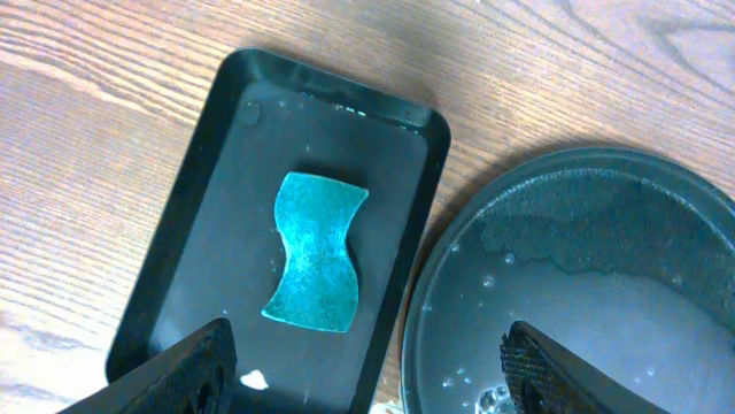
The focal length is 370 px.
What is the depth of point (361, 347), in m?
0.31
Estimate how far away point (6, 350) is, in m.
0.28
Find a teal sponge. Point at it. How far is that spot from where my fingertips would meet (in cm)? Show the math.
Where the fingertips would meet: pixel (367, 340), depth ~ 9.5 cm
Teal sponge: pixel (316, 267), depth ~ 28.3 cm
Forward = object depth - fingertip depth = 28.3 - 9.5 = 18.8 cm
Right of the fingertips ~ -4.1 cm
Down from the fingertips ~ 1.1 cm
Distance = sqrt(forward**2 + right**2 + down**2) = sqrt(18.8**2 + (-4.1)**2 + 1.1**2) = 19.3 cm
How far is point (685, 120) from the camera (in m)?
0.36
